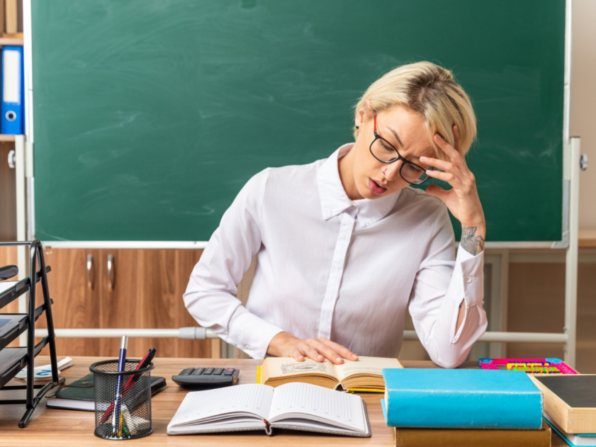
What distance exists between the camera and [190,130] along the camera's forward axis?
2.10 meters

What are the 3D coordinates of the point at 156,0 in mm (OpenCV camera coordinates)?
(-512, -806, 2067)

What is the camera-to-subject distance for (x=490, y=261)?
2.56m

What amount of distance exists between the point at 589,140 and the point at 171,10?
75.9 inches

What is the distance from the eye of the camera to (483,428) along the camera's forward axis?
819mm

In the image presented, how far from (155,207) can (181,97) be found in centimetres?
42

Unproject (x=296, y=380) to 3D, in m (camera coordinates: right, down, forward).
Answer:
(0.00, 0.30, 1.09)

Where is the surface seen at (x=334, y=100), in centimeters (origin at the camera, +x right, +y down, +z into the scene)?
(13, -45, 209)

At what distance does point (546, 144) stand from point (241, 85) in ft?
3.73

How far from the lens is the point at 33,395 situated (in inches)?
40.5

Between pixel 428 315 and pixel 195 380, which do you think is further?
pixel 428 315

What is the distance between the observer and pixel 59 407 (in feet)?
3.29

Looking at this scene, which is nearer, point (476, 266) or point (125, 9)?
point (476, 266)

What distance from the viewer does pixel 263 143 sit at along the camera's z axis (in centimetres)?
210

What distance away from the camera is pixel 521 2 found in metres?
2.04

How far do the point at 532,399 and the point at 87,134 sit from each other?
1.79 meters

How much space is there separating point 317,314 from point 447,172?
512 millimetres

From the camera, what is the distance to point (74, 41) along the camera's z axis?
2.08 m

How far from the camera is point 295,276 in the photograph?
59.4 inches

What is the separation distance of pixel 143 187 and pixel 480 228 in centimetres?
130

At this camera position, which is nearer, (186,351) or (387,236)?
(387,236)

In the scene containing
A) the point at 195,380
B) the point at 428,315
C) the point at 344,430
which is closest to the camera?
the point at 344,430

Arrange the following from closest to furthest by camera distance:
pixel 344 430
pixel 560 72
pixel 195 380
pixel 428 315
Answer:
pixel 344 430 < pixel 195 380 < pixel 428 315 < pixel 560 72
